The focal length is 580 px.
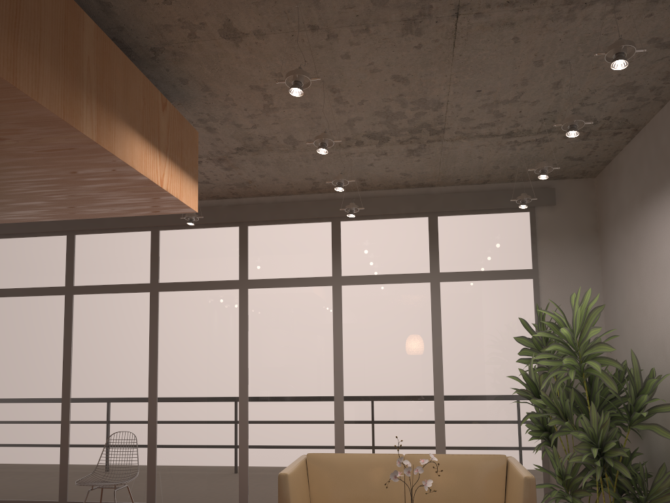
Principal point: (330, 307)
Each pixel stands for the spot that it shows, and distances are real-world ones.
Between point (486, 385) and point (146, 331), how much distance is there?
3671 millimetres

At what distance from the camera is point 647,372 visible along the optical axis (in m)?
4.65

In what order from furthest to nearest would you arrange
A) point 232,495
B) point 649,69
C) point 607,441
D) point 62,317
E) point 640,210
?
point 62,317, point 232,495, point 640,210, point 607,441, point 649,69

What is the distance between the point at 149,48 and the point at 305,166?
2.18m

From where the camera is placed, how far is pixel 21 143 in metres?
2.72

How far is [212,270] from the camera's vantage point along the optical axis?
631cm

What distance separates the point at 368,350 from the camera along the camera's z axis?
5983 mm

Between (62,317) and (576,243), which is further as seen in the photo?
(62,317)

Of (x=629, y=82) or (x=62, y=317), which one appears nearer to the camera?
(x=629, y=82)

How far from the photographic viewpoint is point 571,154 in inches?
203

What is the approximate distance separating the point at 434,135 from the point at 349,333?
2.24 meters

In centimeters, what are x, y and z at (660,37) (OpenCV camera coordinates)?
(189, -155, 330)

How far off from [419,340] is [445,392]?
581 mm

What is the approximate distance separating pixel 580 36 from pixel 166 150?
249cm

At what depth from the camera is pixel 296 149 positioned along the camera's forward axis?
4943 mm

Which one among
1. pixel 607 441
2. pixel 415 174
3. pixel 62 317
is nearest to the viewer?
pixel 607 441

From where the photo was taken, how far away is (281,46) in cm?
334

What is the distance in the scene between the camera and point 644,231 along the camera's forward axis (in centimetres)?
464

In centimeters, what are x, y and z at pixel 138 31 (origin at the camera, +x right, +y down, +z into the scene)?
(-106, -152, 318)

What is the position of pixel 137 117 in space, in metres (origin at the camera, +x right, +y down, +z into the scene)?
(-1.05, -1.03, 3.14)

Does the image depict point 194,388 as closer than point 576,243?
No

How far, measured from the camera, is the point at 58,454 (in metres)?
6.37

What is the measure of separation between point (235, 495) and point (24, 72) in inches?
188
